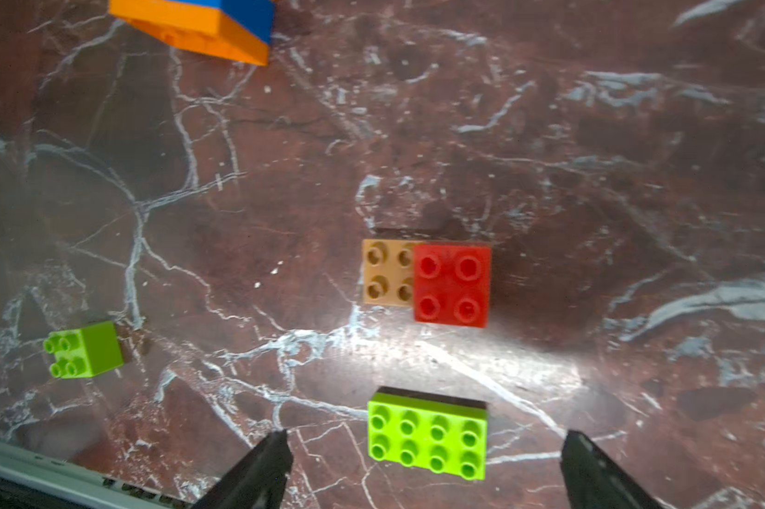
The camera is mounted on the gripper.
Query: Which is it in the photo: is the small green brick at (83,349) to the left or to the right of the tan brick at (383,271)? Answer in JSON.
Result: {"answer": "left"}
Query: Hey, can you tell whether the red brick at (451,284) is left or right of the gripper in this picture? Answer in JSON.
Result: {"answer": "right"}
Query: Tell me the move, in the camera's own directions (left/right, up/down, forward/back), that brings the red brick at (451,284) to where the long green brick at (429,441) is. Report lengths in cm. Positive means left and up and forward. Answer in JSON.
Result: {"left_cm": 0.8, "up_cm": -8.0, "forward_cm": 3.6}
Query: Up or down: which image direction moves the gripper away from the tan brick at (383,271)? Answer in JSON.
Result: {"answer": "down"}
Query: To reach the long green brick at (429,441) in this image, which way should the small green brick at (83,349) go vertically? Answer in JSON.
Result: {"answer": "down"}
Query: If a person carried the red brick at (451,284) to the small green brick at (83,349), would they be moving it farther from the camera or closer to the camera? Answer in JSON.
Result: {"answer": "farther"}
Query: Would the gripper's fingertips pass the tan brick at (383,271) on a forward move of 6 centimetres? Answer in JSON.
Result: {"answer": false}
